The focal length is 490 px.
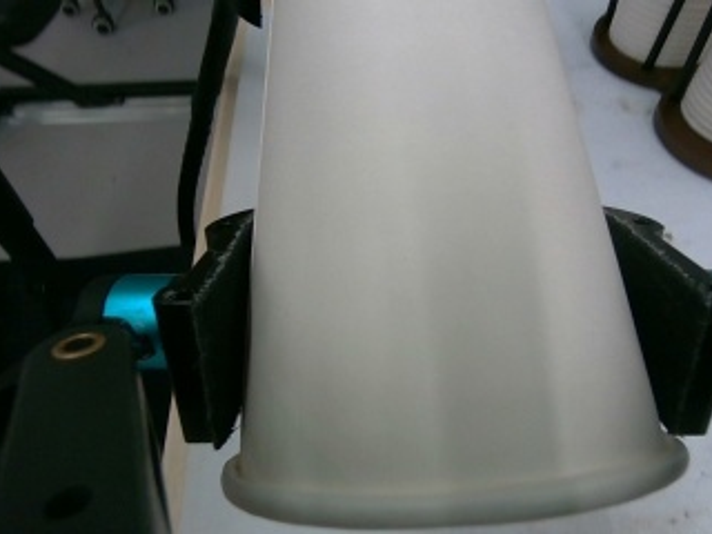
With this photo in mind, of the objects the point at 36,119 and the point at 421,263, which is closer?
the point at 421,263

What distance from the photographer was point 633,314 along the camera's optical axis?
3.61 inches

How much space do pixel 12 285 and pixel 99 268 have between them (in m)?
0.075

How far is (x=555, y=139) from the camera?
0.086 meters

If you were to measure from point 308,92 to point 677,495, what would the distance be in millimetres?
212

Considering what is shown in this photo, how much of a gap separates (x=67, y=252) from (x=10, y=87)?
66.1 cm

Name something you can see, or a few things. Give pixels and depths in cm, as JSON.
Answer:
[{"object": "paper cup", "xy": [441, 256], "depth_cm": 7.7}]

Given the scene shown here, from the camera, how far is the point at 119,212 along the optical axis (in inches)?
47.55

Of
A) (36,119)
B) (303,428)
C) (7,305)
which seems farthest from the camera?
(36,119)

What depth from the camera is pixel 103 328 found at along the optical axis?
0.254 ft

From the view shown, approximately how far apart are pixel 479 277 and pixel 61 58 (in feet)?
6.506

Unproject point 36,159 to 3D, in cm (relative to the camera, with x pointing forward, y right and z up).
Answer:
(135.2, -85.4, 29.0)

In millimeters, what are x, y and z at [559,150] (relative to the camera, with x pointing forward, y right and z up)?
(86, 37, 21)

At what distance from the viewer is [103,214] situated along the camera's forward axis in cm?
120.8

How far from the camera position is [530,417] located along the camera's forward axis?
0.069 meters

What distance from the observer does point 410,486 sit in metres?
0.065

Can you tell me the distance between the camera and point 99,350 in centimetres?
7.2

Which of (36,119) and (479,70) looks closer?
(479,70)
